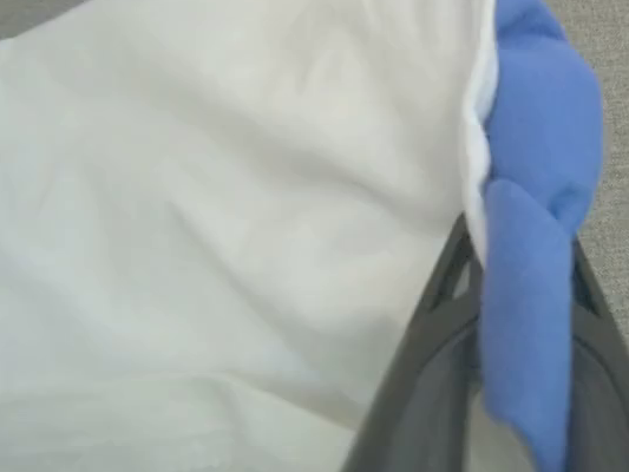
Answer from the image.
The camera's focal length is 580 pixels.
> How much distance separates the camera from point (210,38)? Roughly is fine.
approximately 182 millimetres
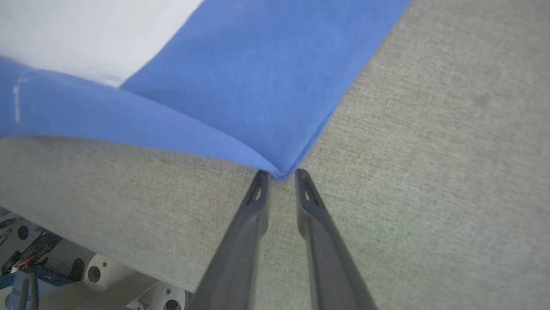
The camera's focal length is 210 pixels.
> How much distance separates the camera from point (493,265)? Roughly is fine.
approximately 99 millimetres
